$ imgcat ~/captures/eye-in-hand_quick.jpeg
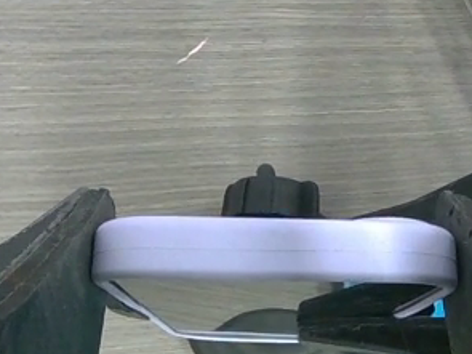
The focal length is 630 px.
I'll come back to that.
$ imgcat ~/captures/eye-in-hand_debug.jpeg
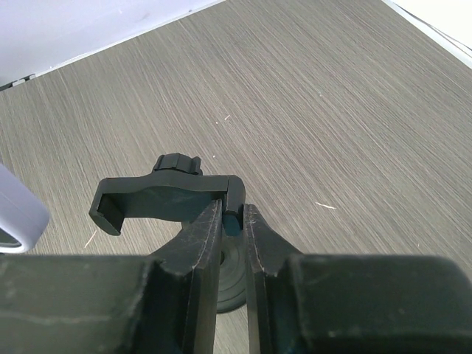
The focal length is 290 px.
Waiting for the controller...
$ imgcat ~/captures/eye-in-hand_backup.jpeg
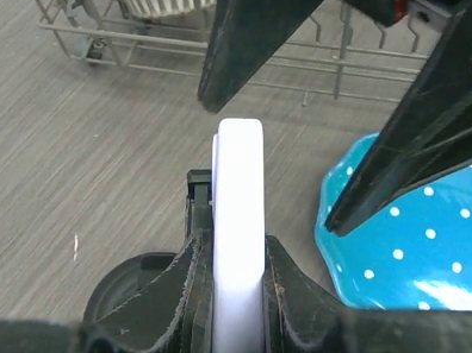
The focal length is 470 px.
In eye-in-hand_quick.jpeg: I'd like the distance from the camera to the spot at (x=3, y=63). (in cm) The camera is 39.9 cm from the spot at (x=3, y=63).
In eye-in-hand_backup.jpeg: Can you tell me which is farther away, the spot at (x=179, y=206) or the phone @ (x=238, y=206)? The spot at (x=179, y=206).
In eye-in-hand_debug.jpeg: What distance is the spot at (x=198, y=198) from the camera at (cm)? Its depth is about 14.4 cm.
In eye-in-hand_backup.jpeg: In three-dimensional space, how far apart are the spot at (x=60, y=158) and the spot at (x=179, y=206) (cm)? Roughly 12.9 cm.
